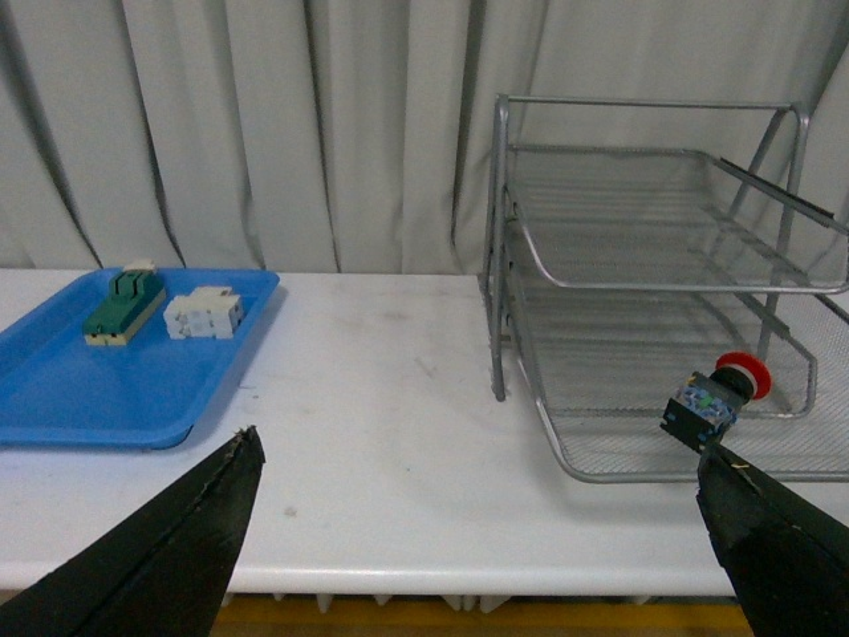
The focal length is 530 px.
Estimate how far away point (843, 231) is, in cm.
43.4
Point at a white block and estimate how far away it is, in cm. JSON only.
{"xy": [203, 315], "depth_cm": 60.2}
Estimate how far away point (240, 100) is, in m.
0.613
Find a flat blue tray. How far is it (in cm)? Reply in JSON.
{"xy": [121, 351], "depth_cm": 58.8}
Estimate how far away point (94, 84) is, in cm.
61.1
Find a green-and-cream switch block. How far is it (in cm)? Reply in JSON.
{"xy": [124, 303], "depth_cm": 62.5}
